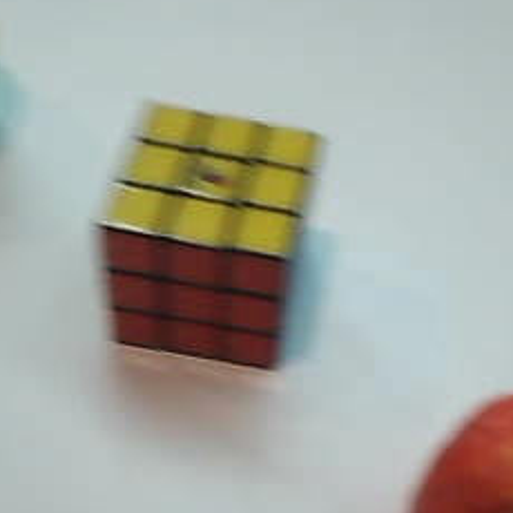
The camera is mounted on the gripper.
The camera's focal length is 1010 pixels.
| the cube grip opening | 0.062 m |
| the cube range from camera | 0.323 m |
